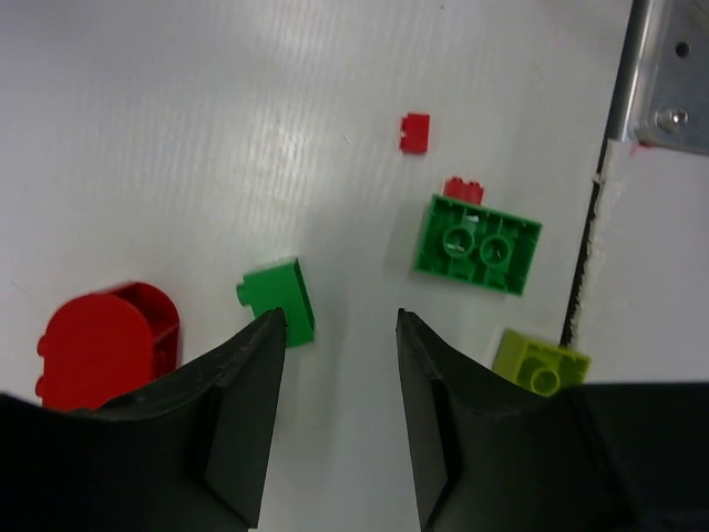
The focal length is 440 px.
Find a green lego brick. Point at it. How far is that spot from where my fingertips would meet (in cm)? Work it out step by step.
Where the fingertips would meet: at (338, 320), depth ≈ 14.9 cm
Green lego brick: at (473, 244), depth ≈ 17.7 cm
Ahead = object depth − fingertip depth = 17.7 − 14.9 = 2.8 cm
Right of the fingertips ≈ 5.4 cm
Down from the fingertips ≈ -2.8 cm
Total distance = √(ahead² + right² + down²) = √(2.8² + 5.4² + (-2.8)²) = 6.7 cm
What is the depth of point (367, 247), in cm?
19.3
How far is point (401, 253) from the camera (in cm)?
19.5
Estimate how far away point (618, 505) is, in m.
0.031
